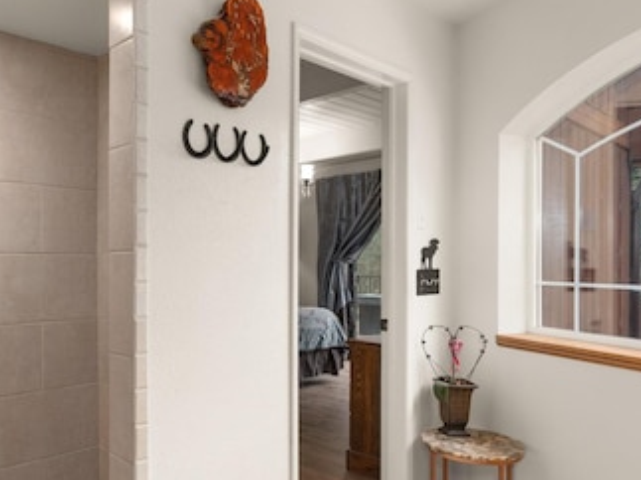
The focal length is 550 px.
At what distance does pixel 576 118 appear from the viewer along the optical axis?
276cm

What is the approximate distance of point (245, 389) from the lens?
73.5 inches

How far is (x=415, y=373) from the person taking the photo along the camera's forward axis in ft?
8.94

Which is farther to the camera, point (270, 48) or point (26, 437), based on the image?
point (26, 437)

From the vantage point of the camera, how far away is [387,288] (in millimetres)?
2742

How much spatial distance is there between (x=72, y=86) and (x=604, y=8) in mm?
2311

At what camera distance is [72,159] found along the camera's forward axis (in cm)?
263

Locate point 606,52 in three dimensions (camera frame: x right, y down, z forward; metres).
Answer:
(1.05, -0.71, 2.45)

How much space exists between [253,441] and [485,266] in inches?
57.5

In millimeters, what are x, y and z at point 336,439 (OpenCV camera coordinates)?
(87, 1454, 4045)

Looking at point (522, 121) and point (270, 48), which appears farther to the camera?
point (522, 121)

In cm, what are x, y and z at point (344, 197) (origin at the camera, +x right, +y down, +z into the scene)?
(23, -52, 713)

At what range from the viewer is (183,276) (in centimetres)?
167

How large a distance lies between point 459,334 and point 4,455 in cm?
228

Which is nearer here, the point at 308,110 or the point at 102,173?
the point at 102,173

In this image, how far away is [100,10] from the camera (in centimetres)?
227

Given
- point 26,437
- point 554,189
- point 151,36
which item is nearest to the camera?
point 151,36

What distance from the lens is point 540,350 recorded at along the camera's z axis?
2574mm

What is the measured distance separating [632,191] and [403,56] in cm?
108

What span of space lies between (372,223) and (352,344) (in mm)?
3455

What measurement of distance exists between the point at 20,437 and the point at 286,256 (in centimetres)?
159

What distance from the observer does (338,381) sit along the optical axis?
6022 mm

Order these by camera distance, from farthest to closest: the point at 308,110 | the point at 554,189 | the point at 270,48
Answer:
the point at 308,110, the point at 554,189, the point at 270,48
